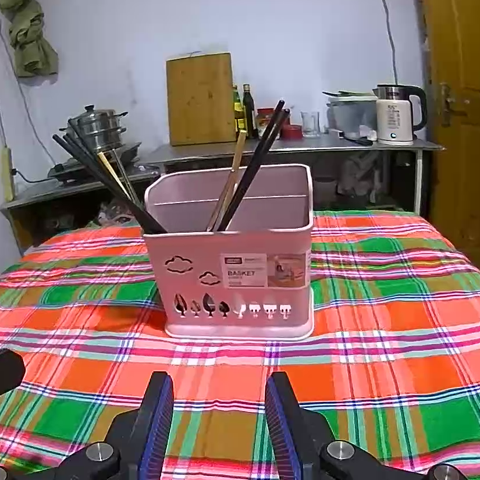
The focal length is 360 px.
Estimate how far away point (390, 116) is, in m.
1.094
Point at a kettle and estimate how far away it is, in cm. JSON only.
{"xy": [394, 109], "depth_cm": 106.8}
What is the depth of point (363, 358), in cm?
28.1
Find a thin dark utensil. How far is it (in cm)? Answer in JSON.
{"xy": [230, 213], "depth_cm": 27.1}
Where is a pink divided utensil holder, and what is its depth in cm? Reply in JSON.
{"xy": [240, 282], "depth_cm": 30.6}
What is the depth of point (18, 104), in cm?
134.6
